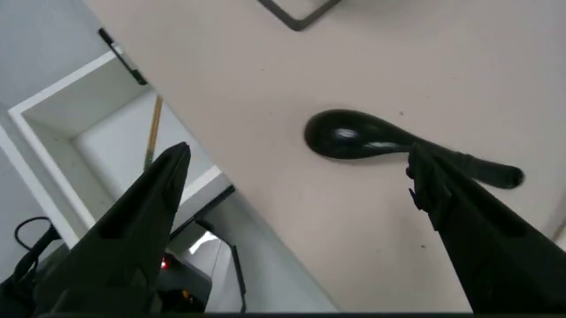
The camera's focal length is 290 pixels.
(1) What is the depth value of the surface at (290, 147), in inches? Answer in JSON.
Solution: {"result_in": 8.6}
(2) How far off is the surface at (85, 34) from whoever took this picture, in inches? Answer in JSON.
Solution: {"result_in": 42.5}
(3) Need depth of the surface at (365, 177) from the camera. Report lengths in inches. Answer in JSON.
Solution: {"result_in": 8.5}
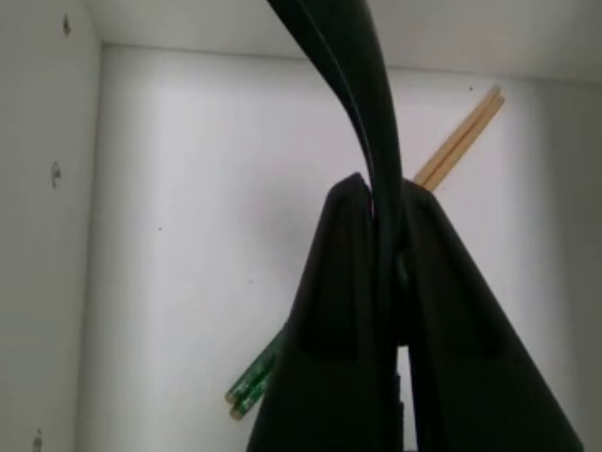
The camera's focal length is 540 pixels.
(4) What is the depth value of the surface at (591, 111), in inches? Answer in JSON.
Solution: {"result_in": 12.1}
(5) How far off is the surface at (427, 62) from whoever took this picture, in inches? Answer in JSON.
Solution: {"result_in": 11.7}
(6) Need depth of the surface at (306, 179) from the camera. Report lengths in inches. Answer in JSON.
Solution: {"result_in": 11.3}
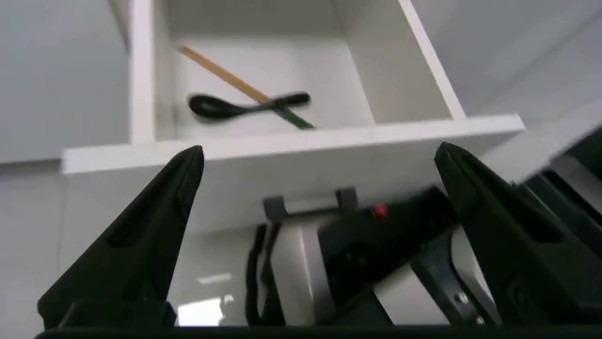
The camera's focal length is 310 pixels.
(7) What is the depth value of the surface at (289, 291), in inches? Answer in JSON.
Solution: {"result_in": 20.4}
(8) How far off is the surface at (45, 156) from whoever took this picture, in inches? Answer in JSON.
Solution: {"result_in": 22.9}
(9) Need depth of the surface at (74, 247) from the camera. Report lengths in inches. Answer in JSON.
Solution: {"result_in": 25.5}
